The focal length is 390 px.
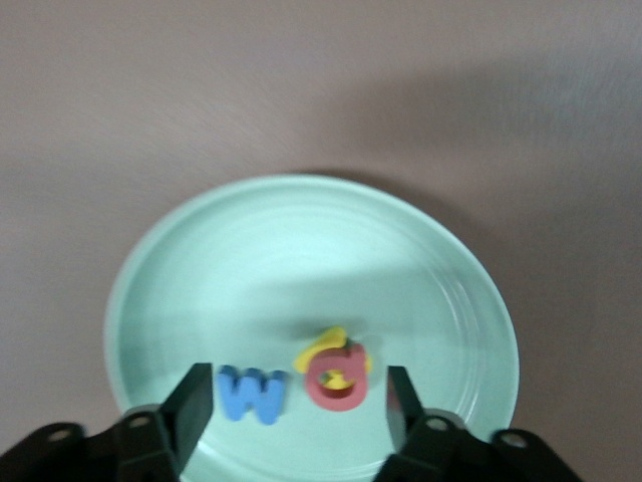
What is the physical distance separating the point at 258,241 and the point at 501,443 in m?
0.132

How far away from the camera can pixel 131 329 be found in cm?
20.1

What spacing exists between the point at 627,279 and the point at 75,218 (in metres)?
0.282

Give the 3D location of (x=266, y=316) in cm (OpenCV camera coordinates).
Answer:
(-3.1, 3.8, 20.7)

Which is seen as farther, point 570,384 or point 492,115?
point 570,384

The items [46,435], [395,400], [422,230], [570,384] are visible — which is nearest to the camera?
[46,435]

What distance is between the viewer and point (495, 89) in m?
0.169

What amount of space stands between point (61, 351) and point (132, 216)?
0.103 metres

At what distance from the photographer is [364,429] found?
8.60 inches

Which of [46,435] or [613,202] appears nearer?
[46,435]

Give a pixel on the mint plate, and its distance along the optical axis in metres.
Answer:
[201, 270], 0.199 metres

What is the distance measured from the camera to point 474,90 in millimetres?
170

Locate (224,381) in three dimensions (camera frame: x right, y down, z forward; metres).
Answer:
(-0.055, 0.075, 0.214)

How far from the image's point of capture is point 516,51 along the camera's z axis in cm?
16.4

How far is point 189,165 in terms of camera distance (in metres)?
0.193

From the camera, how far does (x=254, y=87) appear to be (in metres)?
0.179

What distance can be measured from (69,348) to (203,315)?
0.309 ft

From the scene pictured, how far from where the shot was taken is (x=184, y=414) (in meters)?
0.124
